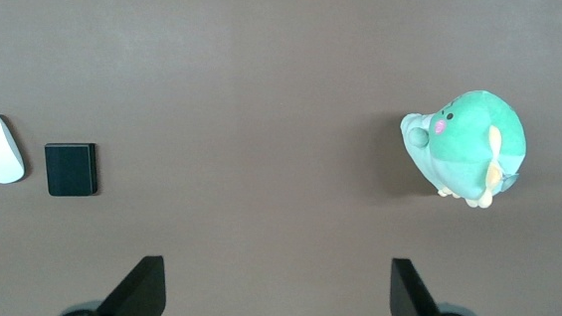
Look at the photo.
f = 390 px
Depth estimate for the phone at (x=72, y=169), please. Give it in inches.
23.8 inches

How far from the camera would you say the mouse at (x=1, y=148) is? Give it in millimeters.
605 millimeters

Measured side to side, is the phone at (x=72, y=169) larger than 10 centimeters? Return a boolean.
false

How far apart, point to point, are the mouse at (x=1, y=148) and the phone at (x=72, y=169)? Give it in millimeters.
118 millimeters

